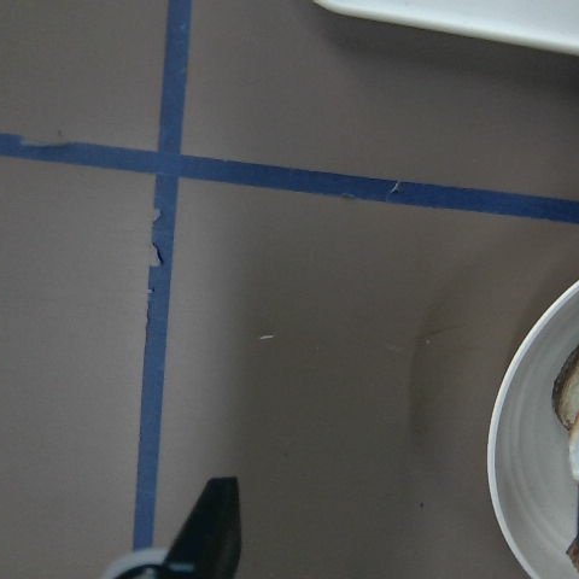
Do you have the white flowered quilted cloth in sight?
no
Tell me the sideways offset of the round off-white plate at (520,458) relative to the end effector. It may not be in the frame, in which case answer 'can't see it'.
right: 2.4in
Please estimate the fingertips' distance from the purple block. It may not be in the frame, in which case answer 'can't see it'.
can't see it
